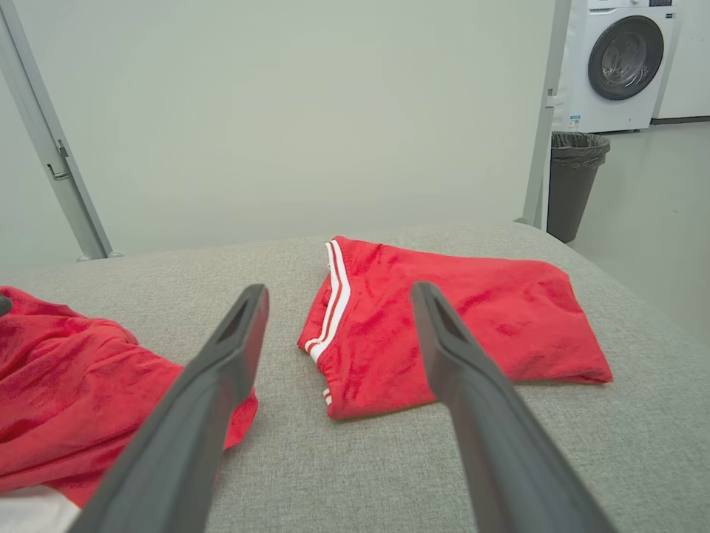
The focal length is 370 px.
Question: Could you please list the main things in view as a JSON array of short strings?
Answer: ["folded red cloth with white stripes", "crumpled red cloth", "grey gripper fingers", "grey textured surface", "pale upright panel", "washing machine", "dark bin with a liner"]

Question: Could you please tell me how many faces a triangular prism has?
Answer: Five faces

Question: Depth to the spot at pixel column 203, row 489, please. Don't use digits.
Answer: six centimetres

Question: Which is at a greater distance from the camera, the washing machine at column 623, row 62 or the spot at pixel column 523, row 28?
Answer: the washing machine at column 623, row 62

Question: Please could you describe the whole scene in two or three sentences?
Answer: Two grey gripper fingers reach over a grey textured surface, where a red fabric item with white stripes lies folded and another red fabric item lies crumpled to the left. A pale upright panel stands behind the surface. In the background on the right, a white front-loading washing machine and a dark lined bin stand on a light grey floor.

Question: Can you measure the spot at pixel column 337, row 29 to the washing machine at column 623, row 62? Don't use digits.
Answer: one hundred eighty-seven centimetres

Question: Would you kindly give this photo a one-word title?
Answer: Laundry

